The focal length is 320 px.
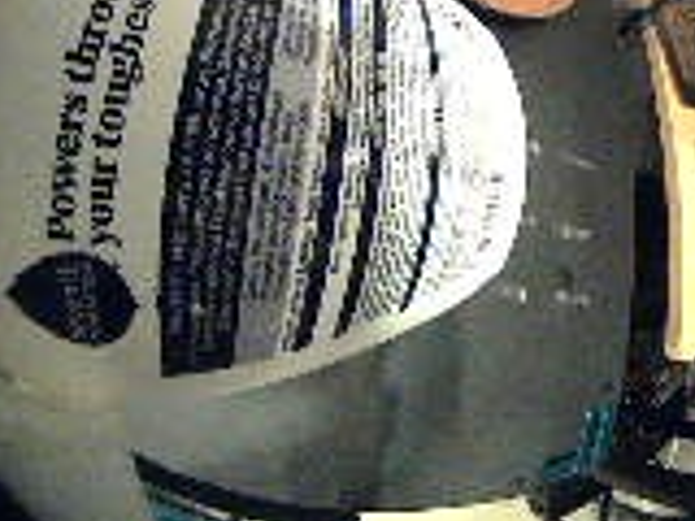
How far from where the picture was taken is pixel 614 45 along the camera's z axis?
27.9cm

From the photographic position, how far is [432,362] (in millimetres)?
267

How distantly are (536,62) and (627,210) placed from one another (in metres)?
0.205

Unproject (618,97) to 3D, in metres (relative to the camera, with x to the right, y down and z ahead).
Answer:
(0.340, -0.173, 0.282)

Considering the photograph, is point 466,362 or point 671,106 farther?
point 671,106

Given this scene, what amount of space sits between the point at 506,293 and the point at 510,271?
0.75 inches

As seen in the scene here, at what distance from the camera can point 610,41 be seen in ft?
0.910

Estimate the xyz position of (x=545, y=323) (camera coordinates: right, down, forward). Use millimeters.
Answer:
(168, 71, 279)

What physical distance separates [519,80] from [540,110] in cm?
4.0

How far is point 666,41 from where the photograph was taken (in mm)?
311

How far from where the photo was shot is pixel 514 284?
0.893ft

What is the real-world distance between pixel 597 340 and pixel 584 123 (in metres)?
0.237

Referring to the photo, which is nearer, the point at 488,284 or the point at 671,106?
the point at 488,284

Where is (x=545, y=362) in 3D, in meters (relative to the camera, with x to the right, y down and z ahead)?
(0.165, 0.109, 0.281)

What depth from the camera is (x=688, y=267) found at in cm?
32.6

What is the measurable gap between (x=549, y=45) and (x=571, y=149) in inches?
5.21

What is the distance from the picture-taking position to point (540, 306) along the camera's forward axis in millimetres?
277

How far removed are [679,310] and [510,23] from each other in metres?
0.463

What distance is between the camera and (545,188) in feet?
0.889

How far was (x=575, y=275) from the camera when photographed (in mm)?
281
